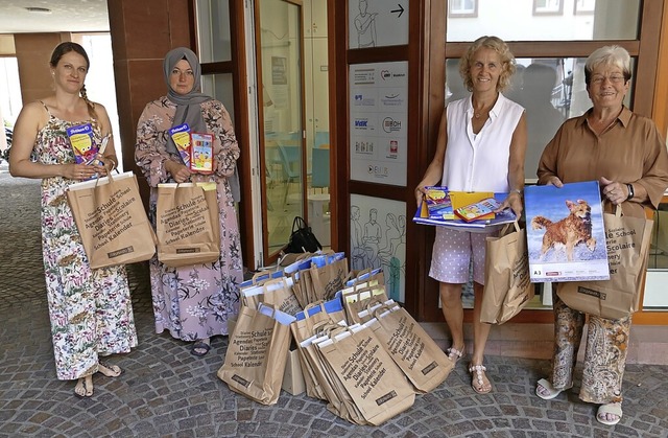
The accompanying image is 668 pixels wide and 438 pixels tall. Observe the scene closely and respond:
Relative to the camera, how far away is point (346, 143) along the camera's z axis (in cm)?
333

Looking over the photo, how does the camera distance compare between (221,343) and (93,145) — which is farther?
(221,343)

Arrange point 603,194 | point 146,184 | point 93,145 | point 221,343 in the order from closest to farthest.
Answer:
1. point 603,194
2. point 93,145
3. point 221,343
4. point 146,184

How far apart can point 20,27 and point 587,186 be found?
12938 mm

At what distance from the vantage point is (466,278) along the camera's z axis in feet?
8.93

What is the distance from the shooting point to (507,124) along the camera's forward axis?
8.14ft

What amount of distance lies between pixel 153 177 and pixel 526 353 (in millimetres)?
2218

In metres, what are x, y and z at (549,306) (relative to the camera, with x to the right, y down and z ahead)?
(1.21, 0.49, 3.09)

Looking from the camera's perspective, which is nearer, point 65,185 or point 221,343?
point 65,185

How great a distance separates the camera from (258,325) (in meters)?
2.67

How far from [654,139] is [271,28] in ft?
10.2

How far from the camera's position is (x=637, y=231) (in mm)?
2139

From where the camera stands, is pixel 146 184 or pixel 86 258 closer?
pixel 86 258

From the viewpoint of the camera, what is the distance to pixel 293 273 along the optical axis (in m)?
2.94

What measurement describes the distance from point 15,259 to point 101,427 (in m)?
3.30

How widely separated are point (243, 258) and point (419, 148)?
6.34ft

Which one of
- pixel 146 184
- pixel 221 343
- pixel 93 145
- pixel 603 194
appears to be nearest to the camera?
pixel 603 194

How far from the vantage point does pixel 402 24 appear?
292 cm

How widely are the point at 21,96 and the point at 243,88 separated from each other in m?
11.2

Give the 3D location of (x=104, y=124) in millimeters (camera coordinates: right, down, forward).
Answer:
(-1155, -474, 2773)

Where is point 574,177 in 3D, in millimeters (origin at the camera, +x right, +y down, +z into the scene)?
(1021, -177, 2334)

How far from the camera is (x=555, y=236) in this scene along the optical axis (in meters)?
2.22

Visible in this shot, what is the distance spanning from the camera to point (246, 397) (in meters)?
2.66
